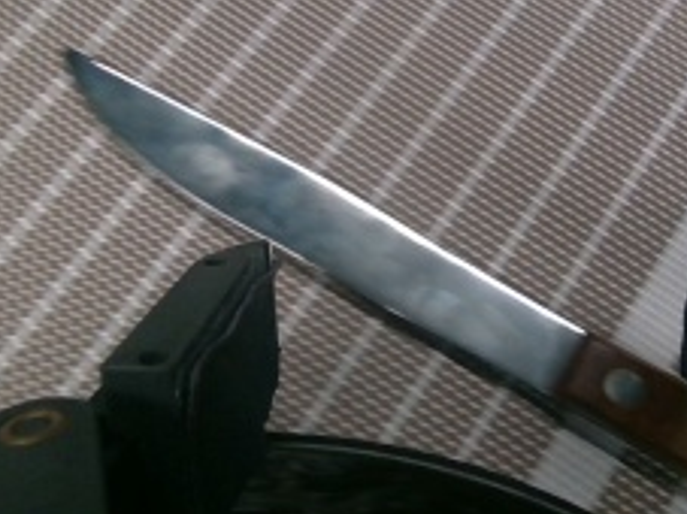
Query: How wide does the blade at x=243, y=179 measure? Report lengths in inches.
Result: 0.6 in
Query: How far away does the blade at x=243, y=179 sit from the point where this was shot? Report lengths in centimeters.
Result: 12.5 cm
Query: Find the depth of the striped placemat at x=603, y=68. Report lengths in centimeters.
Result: 13.3 cm
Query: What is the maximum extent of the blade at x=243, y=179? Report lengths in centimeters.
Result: 10.8 cm
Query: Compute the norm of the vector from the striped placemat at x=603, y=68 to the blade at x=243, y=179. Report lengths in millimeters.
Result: 75 mm
